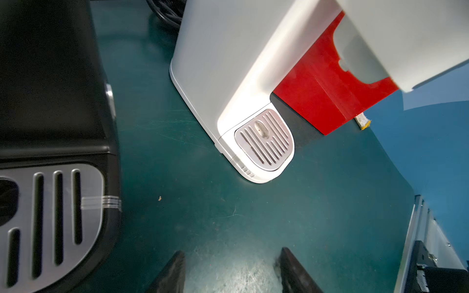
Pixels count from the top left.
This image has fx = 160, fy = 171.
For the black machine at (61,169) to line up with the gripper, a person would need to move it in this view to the right.
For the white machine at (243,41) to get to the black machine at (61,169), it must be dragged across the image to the left.
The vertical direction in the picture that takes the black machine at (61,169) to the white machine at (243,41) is up.
